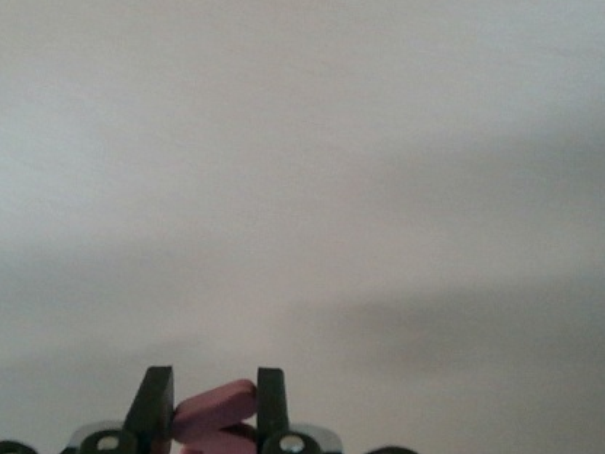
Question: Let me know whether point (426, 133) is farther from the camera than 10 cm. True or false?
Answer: true

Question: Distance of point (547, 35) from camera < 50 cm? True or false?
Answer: true

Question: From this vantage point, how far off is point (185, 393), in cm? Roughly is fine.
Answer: 26

